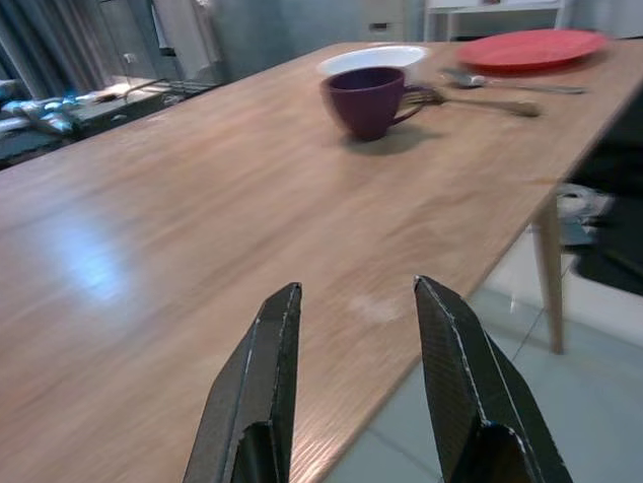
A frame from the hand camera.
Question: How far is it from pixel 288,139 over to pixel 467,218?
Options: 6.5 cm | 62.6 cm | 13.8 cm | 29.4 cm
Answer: 29.4 cm

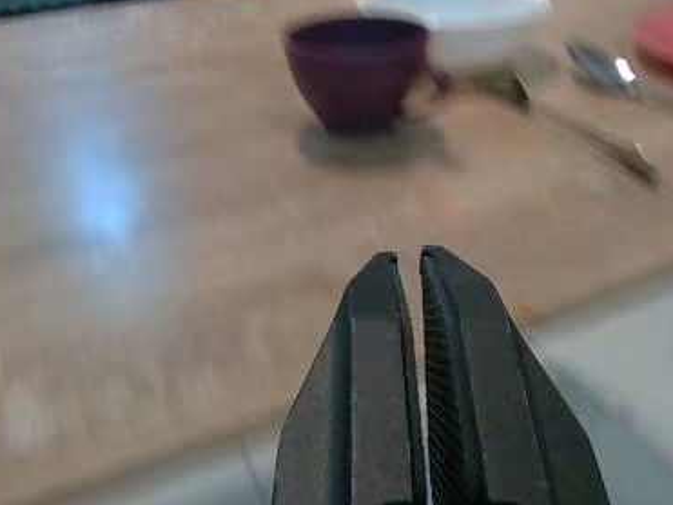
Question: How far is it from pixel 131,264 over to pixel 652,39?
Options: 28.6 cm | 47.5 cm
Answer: 47.5 cm

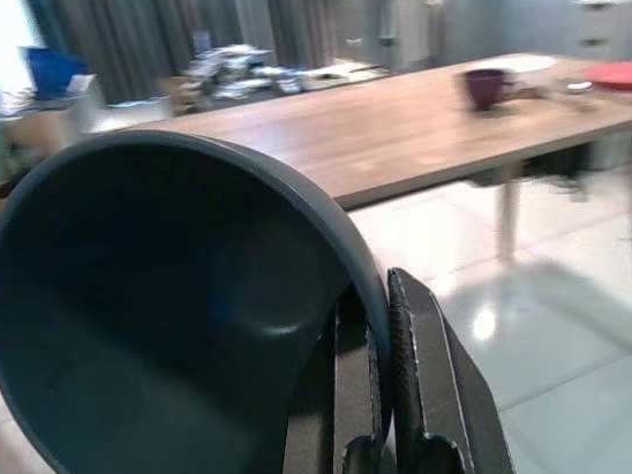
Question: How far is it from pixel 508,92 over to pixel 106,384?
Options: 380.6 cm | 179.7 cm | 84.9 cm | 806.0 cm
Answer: 84.9 cm

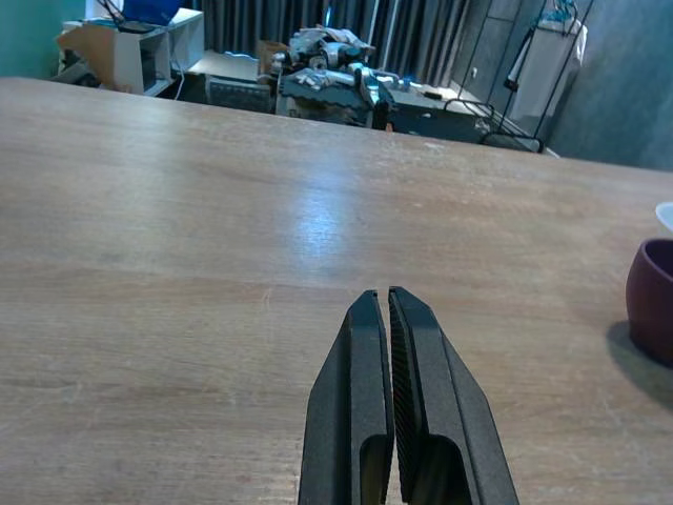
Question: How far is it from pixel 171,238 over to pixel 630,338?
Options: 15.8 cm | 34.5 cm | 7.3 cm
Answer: 34.5 cm

